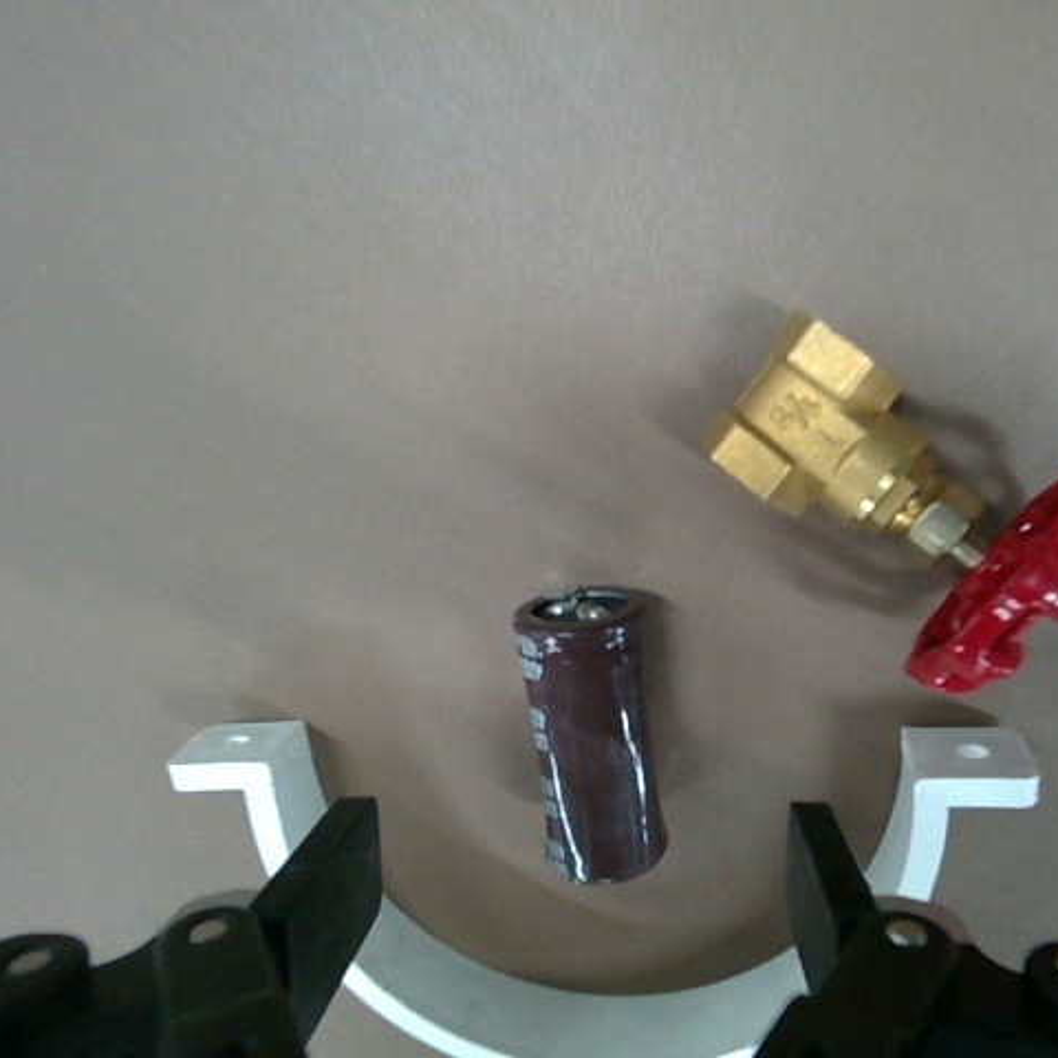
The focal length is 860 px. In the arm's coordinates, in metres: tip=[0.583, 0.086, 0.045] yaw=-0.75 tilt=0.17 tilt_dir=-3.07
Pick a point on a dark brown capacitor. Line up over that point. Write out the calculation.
Dark brown capacitor: at (591, 732)
Going straight down, the gripper lands at: (600, 800)
Offset right in the image ≈ -0.001 m
Offset up in the image ≈ 0.016 m
Image right, in the arm's axes = (cos(yaw), sin(yaw)) = (cos(-0.75), sin(-0.75)) = (0.732, -0.682)
Image up, in the arm's axes = (-sin(yaw), cos(yaw)) = (0.682, 0.732)
Move = offset right × image right + offset up × image up = -0.001 × (0.732, -0.682) + 0.016 × (0.682, 0.732) = (0.010, 0.012) m
Goal = tip + move = (0.583, 0.086) + (0.010, 0.012) = (0.593, 0.098) m
Distance to move = √(0.010² + 0.012²) = 0.016 m
Already lined up (within 0.02 m)? 0.016 < 0.02, so yes
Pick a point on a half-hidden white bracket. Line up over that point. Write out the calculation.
Half-hidden white bracket: at (929, 829)
Going straight down, the gripper lands at: (600, 800)
Offset right in the image ≈ 0.071 m
Offset up in the image ≈ -0.005 m
Image right, in the arm's axes = (cos(yaw), sin(yaw)) = (cos(-0.75), sin(-0.75)) = (0.732, -0.682)
Image up, in the arm's axes = (-sin(yaw), cos(yaw)) = (0.682, 0.732)
Move = offset right × image right + offset up × image up = 0.071 × (0.732, -0.682) + (-0.005) × (0.682, 0.732) = (0.049, -0.052) m
Goal = tip + move = (0.583, 0.086) + (0.049, -0.052) = (0.632, 0.034) m
Distance to move = √(0.049² + (-0.052)²) = 0.071 m
Already lined up (within 0.02 m)? 0.071 ≥ 0.02, so no
